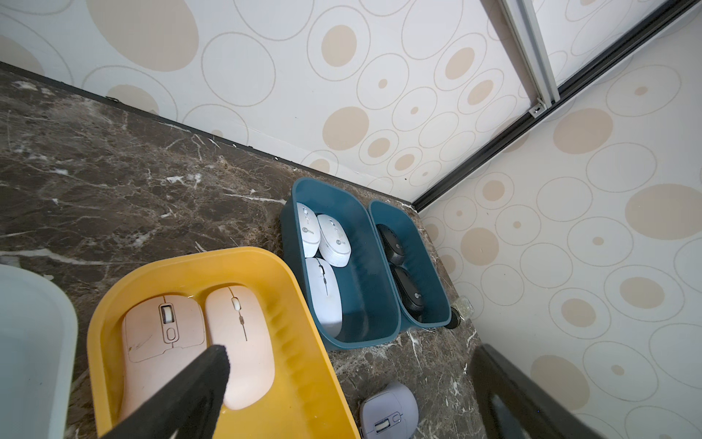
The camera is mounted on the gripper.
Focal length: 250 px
> When adding a border on one side to centre the white mouse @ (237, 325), which side is left without a border, left or right?
Right
> To tap the white mouse on the edge nearest to the gripper, which edge should the gripper aim for, right or left as seen by the camera?
Right
